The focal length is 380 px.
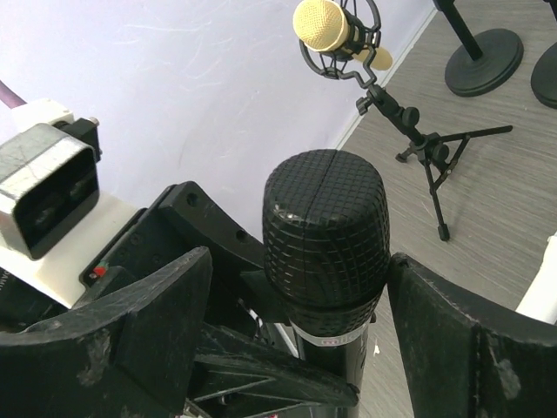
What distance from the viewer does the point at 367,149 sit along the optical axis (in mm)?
666

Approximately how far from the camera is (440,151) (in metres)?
0.450

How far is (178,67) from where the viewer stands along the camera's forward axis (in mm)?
633

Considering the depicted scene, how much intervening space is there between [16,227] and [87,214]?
3.9cm

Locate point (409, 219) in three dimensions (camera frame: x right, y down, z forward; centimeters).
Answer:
(19.2, 1.6, 53.7)

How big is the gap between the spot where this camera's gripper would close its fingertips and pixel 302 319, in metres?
0.024

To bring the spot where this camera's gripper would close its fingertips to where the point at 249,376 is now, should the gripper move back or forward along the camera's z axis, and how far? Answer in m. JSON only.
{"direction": "forward", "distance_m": 0.026}

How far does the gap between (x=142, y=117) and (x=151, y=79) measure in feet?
0.213

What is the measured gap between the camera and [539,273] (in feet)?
1.167

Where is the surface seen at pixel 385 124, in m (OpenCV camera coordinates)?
(0.190, -0.151, 0.660)

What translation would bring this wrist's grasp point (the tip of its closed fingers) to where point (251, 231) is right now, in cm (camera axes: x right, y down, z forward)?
(-6.4, 2.9, 67.7)

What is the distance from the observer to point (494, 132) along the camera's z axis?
475 mm

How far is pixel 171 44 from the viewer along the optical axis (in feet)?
2.016

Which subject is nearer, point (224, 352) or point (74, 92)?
point (224, 352)

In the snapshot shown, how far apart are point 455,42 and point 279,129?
0.349 meters

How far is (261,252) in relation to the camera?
20.1cm

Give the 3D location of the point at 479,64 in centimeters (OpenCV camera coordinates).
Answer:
(29.8, -21.5, 53.8)

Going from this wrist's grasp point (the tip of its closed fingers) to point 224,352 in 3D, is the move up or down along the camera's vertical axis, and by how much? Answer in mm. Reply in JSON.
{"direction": "down", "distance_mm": 42}

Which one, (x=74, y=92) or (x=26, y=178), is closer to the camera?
(x=26, y=178)

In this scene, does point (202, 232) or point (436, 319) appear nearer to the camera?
point (436, 319)

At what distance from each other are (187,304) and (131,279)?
0.050 metres

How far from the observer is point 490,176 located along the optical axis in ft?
1.541

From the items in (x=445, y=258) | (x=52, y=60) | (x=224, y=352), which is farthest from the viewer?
(x=52, y=60)

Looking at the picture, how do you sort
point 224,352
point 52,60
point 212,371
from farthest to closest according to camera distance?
point 52,60
point 212,371
point 224,352

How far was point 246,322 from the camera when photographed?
0.223 m

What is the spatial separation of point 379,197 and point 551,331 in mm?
55

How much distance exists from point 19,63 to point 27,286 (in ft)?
1.581
